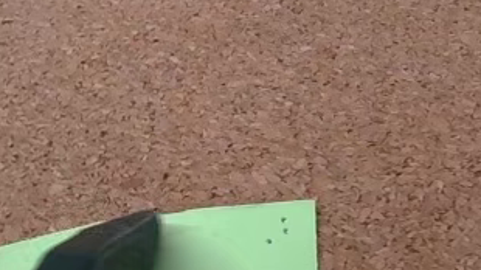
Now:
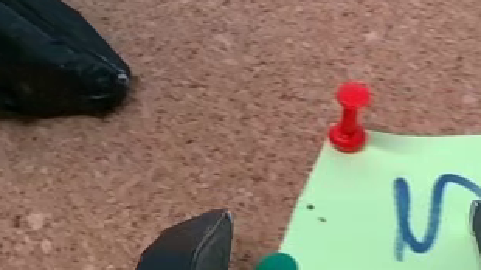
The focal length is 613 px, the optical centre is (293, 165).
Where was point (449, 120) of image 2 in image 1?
[32, 219]
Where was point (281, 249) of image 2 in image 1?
out of view
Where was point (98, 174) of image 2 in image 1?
out of view
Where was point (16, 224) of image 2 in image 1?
out of view
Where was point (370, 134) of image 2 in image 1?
out of view
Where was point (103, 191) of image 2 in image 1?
out of view
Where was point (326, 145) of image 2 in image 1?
out of view
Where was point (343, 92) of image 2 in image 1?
out of view
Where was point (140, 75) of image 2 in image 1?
out of view
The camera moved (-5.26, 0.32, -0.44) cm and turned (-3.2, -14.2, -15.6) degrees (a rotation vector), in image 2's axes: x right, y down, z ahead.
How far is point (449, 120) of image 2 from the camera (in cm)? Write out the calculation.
In image 1: (32, 219)
Lens distortion: small
Corrected for the turn = (32, 219) rotated by (3.2, 14.2, 15.6) degrees = (196, 135)
Shift in x = 196 - 449 = -253 px
Pixels from centre = 196 - 293 = -97 px
Depth = (focal length * move right - pixels from centre * move ahead) / shift = (613 * (-5.26) - (-97) * (-0.44)) / (-253) = (-3224.38 - 42.68) / (-253) = -3267.06 / (-253) = 12.9 cm
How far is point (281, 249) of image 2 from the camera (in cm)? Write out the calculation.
In image 1: out of view, so can't triangulate
Depth by eye ≈ 11.2 cm
